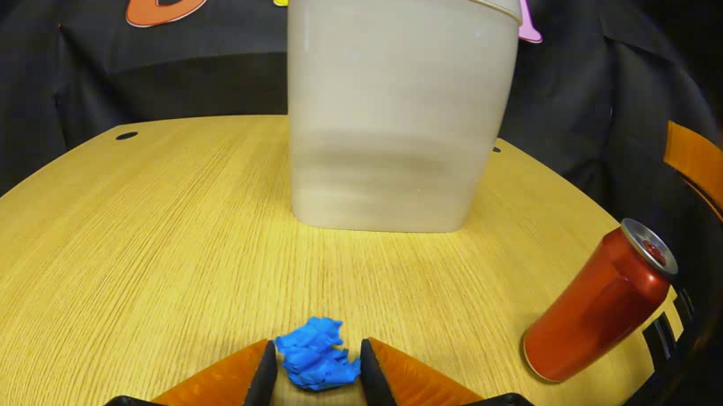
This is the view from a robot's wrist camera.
the spot at pixel 246,401 distance from viewpoint = 2.9 inches
distance from camera to the table at pixel 111,260 = 6.3 inches
the spot at pixel 461,287 depth (from camera) = 8.0 inches
